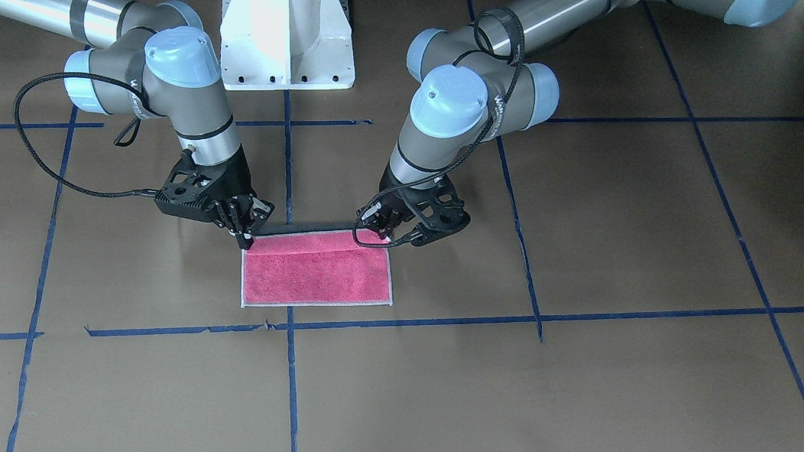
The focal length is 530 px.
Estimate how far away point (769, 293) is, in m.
0.89
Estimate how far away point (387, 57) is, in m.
1.07
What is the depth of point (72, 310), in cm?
83.1
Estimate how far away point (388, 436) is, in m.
0.78
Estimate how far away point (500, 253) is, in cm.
90.4
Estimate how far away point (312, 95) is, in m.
1.02
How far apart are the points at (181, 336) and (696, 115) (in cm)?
107.2
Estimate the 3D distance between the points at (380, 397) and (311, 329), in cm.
15.0
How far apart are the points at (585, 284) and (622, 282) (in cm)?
6.5
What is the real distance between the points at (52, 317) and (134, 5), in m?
0.48
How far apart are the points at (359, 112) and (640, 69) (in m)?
0.60
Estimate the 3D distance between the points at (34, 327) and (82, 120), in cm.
39.5
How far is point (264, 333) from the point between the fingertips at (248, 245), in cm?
14.1
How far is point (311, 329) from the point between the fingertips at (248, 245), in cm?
16.7
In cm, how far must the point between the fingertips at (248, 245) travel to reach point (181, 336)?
17.4
